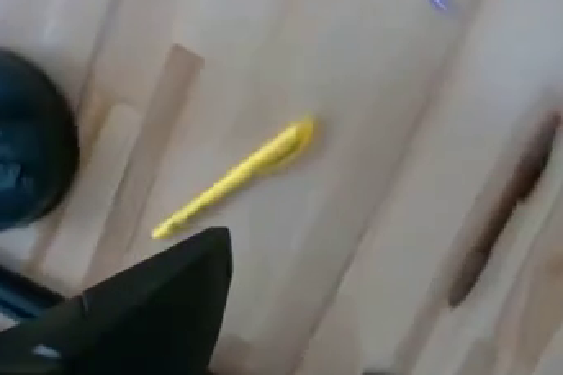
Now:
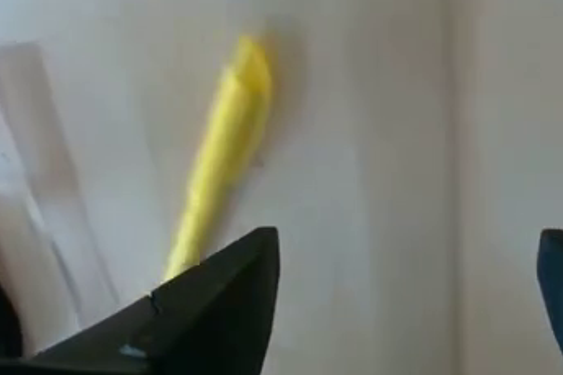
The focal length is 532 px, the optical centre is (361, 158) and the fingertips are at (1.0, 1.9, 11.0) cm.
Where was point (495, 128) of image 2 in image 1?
[395, 216]
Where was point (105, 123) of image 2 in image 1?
[212, 113]
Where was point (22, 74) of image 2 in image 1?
[183, 67]
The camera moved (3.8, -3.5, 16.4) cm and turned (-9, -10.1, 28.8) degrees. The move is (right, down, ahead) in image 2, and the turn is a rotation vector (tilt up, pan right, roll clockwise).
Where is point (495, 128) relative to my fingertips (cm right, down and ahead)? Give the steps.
In image 1: (395, 216)
Lens distortion: small
Corrected for the turn = (395, 216) rotated by (9, 10.1, -28.8) degrees = (491, 88)
Parallax in y = 88 - 128 = -40 px
Pixels from centre = 88 - 158 = -70 px
Depth = (focal length × move down - pixels from centre × move ahead) / parallax = (532 × (-3.5) - (-70) × 16.4) / (-40) = (-1862 - (-1148)) / (-40) = -714 / (-40) = 17.9 cm
Right of the camera = (x - centre x) × depth / focal length = (495 - 361) × 17.9 / 532 = 4.5 cm
Down from the camera = (y - centre y) × depth / focal length = (128 - 158) × 17.9 / 532 = -1.0 cm
From the fingertips = (right, down, depth) - fingertips = (4.5, -1.0, 17.9) - (1.0, 1.9, 11.0) = (3.5, -2.9, 6.9) cm
Between the fingers? no
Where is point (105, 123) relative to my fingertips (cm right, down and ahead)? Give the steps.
In image 1: (212, 113)
Lens distortion: small
Corrected for the turn = (212, 113) rotated by (9, 10.1, -28.8) degrees = (281, 87)
Parallax in x = 281 - 105 = 176 px
Pixels from centre = 281 - 361 = -80 px
Depth = (focal length × move right - pixels from centre × move ahead) / parallax = (532 × 3.8 - (-80) × 16.4) / 176 = (2021.6 - (-1312)) / 176 = 3333.6 / 176 = 18.9 cm
Right of the camera = (x - centre x) × depth / focal length = (105 - 361) × 18.9 / 532 = -9.1 cm
Down from the camera = (y - centre y) × depth / focal length = (123 - 158) × 18.9 / 532 = -1.2 cm
From the fingertips = (right, down, depth) - fingertips = (-9.1, -1.2, 18.9) - (1.0, 1.9, 11.0) = (-10.1, -3.1, 7.9) cm
Between the fingers? no
